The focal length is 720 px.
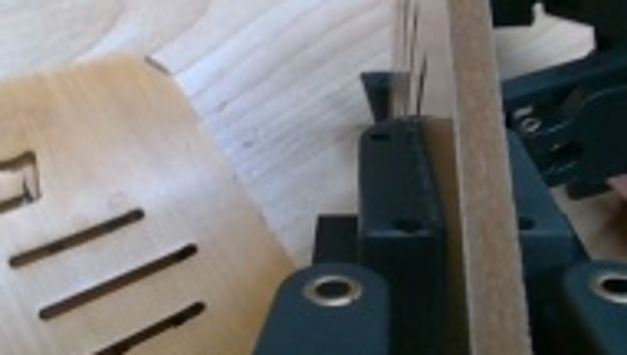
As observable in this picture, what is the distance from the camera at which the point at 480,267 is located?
6.9cm

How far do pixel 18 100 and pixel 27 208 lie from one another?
0.109ft

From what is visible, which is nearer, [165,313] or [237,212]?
[165,313]

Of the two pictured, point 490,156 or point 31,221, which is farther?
point 31,221

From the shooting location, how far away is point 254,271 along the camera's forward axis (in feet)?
0.643

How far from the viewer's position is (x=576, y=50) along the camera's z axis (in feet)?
1.042

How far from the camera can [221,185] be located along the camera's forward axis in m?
0.206

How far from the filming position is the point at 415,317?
82 millimetres

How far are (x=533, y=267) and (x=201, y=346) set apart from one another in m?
0.119

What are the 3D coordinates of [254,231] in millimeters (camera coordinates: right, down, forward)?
(-16, 15, 202)

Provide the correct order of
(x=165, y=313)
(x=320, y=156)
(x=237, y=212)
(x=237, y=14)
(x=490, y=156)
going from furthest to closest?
(x=237, y=14), (x=320, y=156), (x=237, y=212), (x=165, y=313), (x=490, y=156)

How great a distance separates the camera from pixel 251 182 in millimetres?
220

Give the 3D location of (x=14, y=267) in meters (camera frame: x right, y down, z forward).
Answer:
(-0.071, 0.021, 0.175)

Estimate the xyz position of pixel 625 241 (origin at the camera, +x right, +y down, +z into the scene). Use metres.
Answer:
(0.115, 0.024, 0.257)

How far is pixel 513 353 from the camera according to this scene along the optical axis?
65 millimetres

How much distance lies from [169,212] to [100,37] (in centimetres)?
6.9

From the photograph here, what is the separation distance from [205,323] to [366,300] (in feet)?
0.390

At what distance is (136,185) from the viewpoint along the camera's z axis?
0.197m

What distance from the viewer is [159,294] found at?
183mm

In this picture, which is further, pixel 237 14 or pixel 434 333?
pixel 237 14

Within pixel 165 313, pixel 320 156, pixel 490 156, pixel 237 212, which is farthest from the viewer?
pixel 320 156

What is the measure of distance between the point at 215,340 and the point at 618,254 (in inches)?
6.03

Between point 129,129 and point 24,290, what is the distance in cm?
5.3
